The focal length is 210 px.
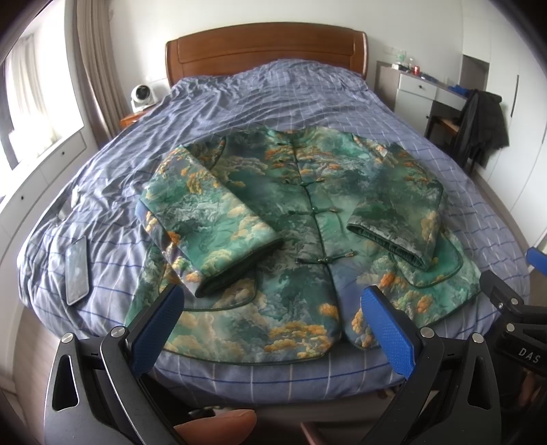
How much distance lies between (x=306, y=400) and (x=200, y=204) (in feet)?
1.177

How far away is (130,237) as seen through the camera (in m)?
0.368

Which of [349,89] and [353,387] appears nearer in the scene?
[353,387]

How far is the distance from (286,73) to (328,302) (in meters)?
1.609

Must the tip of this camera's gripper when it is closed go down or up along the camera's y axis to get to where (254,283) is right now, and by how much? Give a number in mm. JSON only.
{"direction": "down", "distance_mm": 39}

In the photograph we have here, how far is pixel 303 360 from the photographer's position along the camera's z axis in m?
0.218

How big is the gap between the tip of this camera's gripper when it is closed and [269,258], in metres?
0.170

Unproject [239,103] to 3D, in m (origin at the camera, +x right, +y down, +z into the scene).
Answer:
(-0.181, -0.668, 0.996)

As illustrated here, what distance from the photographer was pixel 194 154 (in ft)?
1.661

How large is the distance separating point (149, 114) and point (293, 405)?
1478 mm

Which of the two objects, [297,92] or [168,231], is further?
[297,92]

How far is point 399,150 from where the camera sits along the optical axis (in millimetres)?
468

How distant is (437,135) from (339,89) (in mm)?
1823

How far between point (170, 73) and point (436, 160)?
2.189 meters

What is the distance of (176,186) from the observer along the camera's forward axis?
1.252 ft

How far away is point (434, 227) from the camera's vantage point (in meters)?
0.293

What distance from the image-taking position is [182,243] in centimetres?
29.7

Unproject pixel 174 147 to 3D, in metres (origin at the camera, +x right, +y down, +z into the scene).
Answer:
(-0.321, -0.264, 0.608)

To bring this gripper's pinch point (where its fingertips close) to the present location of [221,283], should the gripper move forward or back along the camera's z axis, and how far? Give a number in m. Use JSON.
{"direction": "forward", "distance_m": 0.135}

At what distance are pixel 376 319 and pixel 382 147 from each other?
0.569 m

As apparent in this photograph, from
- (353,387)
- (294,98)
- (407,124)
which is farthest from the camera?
(294,98)

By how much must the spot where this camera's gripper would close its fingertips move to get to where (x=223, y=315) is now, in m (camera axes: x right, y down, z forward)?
(-0.061, 0.075, 0.116)

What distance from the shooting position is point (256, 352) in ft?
0.740

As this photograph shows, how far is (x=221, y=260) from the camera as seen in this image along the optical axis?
0.267 meters

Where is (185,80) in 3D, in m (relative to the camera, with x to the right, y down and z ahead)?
(-0.713, -1.200, 1.321)

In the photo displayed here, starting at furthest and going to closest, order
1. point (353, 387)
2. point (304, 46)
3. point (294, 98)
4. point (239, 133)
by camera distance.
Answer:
point (304, 46) > point (294, 98) > point (239, 133) > point (353, 387)

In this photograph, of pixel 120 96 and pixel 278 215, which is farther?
pixel 120 96
